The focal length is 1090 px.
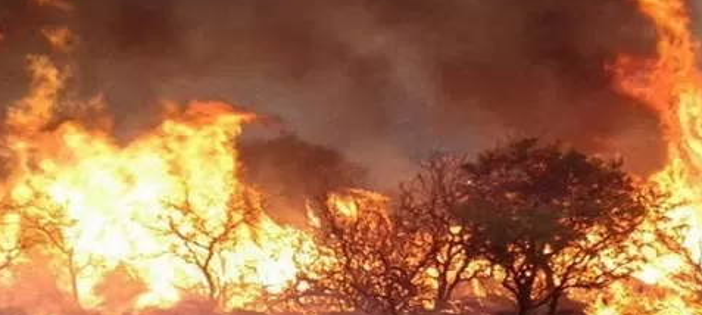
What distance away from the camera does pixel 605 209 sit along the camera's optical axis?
17733mm

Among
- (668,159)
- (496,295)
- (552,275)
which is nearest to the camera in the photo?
(552,275)

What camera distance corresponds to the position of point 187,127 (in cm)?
2167

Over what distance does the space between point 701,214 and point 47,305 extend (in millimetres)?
14009

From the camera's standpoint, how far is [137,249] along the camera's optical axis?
21094 mm

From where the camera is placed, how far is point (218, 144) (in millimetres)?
21659

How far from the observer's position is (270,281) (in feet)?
67.9

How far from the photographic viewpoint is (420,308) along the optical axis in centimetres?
1872

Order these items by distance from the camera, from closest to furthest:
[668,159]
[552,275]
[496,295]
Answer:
1. [552,275]
2. [496,295]
3. [668,159]

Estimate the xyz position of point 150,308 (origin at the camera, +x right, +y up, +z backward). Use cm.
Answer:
(-356, -272, -2015)

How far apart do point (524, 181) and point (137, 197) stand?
7283mm

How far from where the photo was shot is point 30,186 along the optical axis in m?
20.6

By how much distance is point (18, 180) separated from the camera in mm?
20721

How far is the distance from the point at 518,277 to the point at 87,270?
8256 millimetres

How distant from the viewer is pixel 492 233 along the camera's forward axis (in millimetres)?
16833

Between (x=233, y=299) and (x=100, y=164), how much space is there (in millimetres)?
3566

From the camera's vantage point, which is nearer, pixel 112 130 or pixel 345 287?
pixel 345 287

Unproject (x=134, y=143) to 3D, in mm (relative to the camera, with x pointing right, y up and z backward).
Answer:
(-4084, 258, -21522)

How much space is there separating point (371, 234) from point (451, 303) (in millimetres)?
2076

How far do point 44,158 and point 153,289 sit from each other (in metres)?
3.13

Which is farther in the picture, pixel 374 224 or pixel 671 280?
pixel 671 280

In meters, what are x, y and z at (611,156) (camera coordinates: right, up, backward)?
(5.91, 0.02, -24.23)

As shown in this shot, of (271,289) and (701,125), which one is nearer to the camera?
(271,289)
